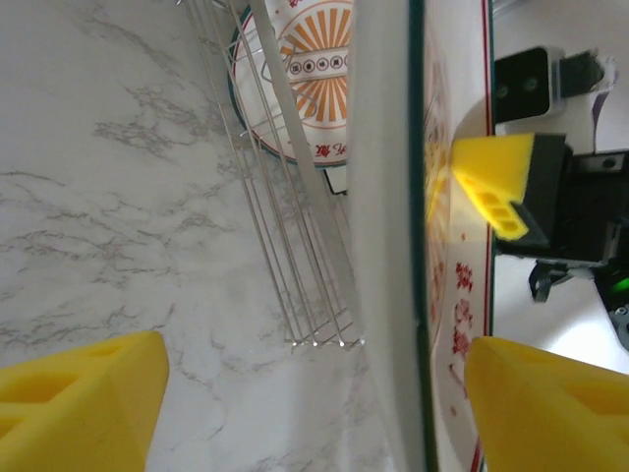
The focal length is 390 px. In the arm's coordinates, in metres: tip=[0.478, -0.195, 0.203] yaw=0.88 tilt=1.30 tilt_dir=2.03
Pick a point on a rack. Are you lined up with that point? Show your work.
Rack: pixel (300, 220)
Where the gripper would land if lowered straight down: (2, 407)
Gap right in the picture ≈ 0.227 m
Gap up in the picture ≈ 0.236 m
Picture right, in the arm's axes = (cos(yaw), sin(yaw)) = (cos(0.88), sin(0.88)) = (0.637, 0.771)
Picture up, in the arm's axes = (-sin(yaw), cos(yaw)) = (-0.771, 0.637)
Move = gap right · picture right + gap up · picture up = 0.227 · (0.637, 0.771) + 0.236 · (-0.771, 0.637) = (-0.037, 0.325) m
Goal = tip + move = (0.478, -0.195) + (-0.037, 0.325) = (0.441, 0.130) m
Length of the move = √((-0.037)² + 0.325²) = 0.327 m
Lined up (within 0.02 m)? 0.327 ≥ 0.02, so no
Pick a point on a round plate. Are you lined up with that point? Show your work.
Round plate: pixel (313, 31)
Where the gripper would land if lowered straight down: (2, 407)
Gap right in the picture ≈ 0.110 m
Gap up in the picture ≈ 0.379 m
Picture right, in the arm's axes = (cos(yaw), sin(yaw)) = (cos(0.88), sin(0.88)) = (0.637, 0.771)
Picture up, in the arm's axes = (-sin(yaw), cos(yaw)) = (-0.771, 0.637)
Move = gap right · picture right + gap up · picture up = 0.110 · (0.637, 0.771) + 0.379 · (-0.771, 0.637) = (-0.222, 0.326) m
Goal = tip + move = (0.478, -0.195) + (-0.222, 0.326) = (0.256, 0.131) m
Length of the move = √((-0.222)² + 0.326²) = 0.394 m
Lined up (within 0.02 m)? 0.394 ≥ 0.02, so no
